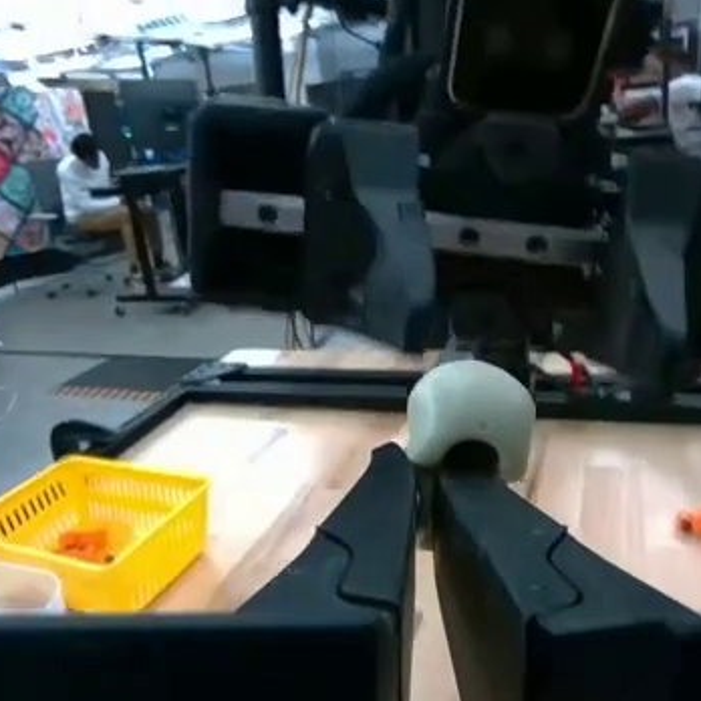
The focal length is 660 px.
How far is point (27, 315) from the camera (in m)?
5.055
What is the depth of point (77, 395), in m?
3.327
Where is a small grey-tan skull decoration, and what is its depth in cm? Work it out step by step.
Location: (470, 407)
Edges: (408, 405), (533, 428)
Size in the image = √((533 - 408)² + (428 - 405)²) = 127 px
Real size ≈ 2.0 cm
Distance = focal length × real size / size in the image = 660 × 2.0 / 127 = 10.4 cm
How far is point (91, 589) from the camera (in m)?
0.406
